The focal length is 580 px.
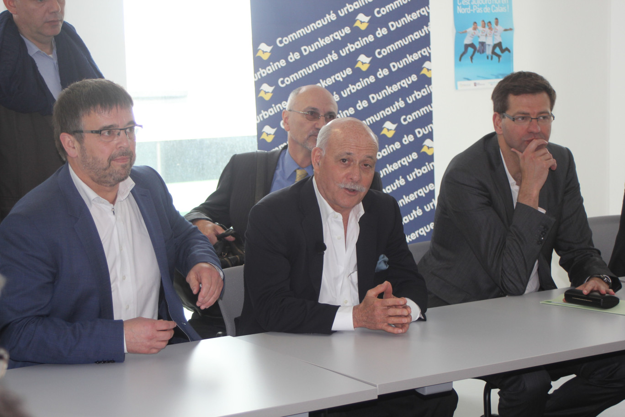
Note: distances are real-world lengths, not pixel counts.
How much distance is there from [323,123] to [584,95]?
3.45m

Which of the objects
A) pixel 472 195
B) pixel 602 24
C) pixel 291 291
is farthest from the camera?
pixel 602 24

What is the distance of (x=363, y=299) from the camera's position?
7.13 ft

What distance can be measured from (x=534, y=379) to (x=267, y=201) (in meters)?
1.28

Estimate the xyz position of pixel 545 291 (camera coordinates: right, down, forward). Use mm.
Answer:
(1053, 372, 2609)

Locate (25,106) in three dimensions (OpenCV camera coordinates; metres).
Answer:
(-1.35, -0.48, 2.71)

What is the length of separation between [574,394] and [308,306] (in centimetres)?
140

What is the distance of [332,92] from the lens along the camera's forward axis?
4625 mm

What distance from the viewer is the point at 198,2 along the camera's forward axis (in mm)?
4527

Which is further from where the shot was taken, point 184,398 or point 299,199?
point 299,199

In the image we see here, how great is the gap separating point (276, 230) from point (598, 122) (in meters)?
4.77

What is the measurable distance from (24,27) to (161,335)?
1.80m

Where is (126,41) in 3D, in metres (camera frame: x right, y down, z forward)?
(-1.39, -1.25, 4.33)

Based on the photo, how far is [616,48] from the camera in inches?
224

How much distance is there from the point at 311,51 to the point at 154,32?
1.20m

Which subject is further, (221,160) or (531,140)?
(221,160)

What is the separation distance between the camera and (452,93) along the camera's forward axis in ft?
17.3

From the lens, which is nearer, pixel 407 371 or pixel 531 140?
pixel 407 371

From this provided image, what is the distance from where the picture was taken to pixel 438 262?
2904 mm

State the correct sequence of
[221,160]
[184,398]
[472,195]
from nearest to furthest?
[184,398] < [472,195] < [221,160]

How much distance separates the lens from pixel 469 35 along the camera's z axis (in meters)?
5.20

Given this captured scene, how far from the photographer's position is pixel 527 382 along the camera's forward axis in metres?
2.29

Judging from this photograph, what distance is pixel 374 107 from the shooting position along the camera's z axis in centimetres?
475
